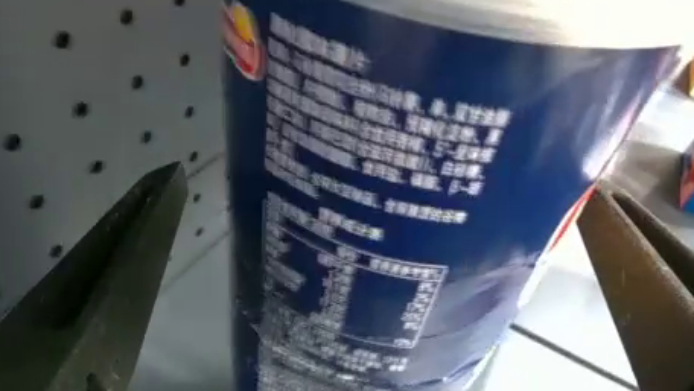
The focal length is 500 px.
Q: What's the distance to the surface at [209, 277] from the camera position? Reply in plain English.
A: 0.258m, roughly.
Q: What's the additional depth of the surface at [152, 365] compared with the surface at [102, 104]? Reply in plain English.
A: Close to 0.044m.
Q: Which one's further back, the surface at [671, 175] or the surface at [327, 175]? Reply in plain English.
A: Looks like the surface at [671, 175].
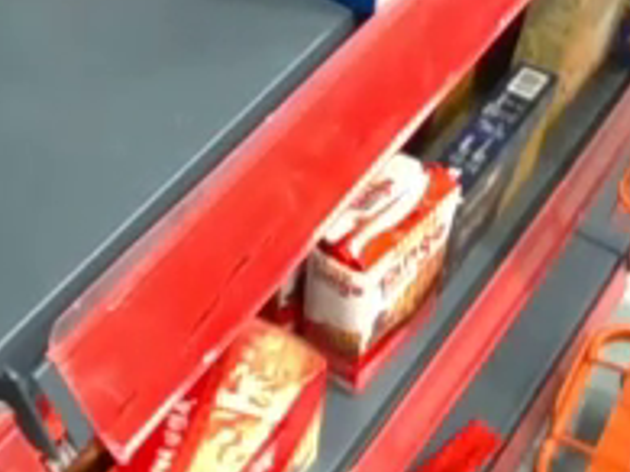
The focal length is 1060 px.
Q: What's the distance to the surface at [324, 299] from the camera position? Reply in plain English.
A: 0.653m, roughly.
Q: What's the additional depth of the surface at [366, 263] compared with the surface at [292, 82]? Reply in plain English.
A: Close to 0.278m.
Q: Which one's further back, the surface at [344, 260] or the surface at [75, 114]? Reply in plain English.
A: Looks like the surface at [344, 260].
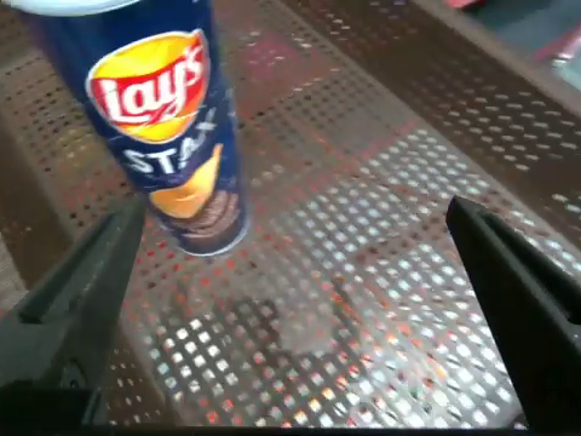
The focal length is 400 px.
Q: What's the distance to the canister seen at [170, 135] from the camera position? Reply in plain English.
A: 0.161m, roughly.
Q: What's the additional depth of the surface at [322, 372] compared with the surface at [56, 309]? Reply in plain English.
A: Close to 0.178m.
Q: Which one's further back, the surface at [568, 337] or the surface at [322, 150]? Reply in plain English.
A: Looks like the surface at [322, 150].
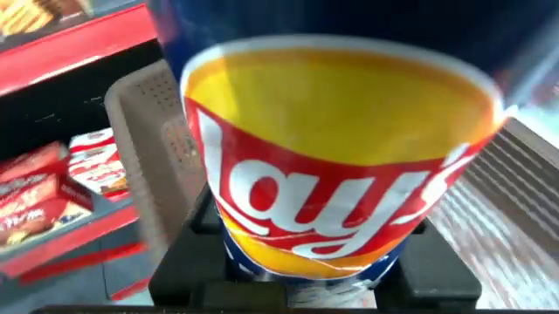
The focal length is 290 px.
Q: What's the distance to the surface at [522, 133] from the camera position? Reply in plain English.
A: 0.258m, roughly.
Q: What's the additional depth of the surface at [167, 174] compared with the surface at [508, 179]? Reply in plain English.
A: Close to 0.074m.
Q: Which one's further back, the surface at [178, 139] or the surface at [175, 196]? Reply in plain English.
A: Looks like the surface at [178, 139].
